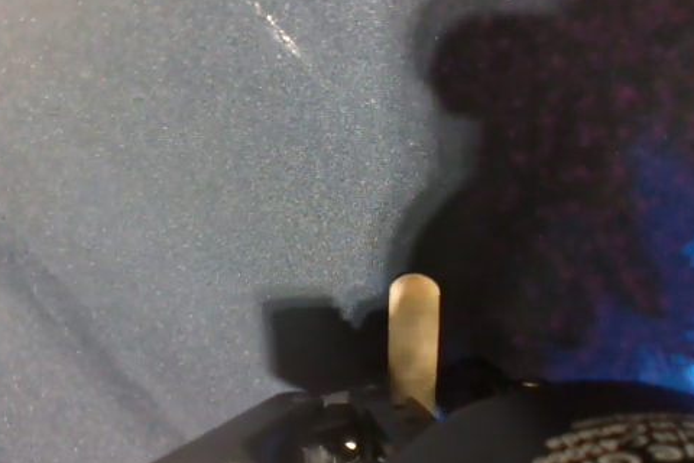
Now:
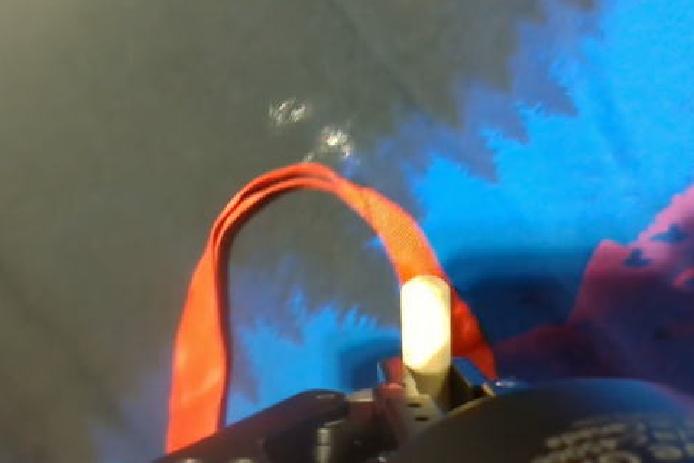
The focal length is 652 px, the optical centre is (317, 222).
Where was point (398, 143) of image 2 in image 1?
out of view
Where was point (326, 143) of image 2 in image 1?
out of view
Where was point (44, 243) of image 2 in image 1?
out of view
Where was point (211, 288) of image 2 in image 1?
out of view
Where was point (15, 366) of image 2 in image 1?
out of view
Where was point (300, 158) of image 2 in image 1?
out of view
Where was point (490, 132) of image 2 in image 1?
out of view
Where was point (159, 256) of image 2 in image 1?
out of view
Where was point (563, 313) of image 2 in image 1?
out of view
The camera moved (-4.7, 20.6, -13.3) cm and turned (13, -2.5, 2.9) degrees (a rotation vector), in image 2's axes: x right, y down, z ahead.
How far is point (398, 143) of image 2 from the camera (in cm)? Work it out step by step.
In image 1: out of view, so can't triangulate
Depth by eye ≈ 33.6 cm
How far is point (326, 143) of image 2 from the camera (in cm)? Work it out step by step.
In image 1: out of view, so can't triangulate
Depth by eye ≈ 33.9 cm
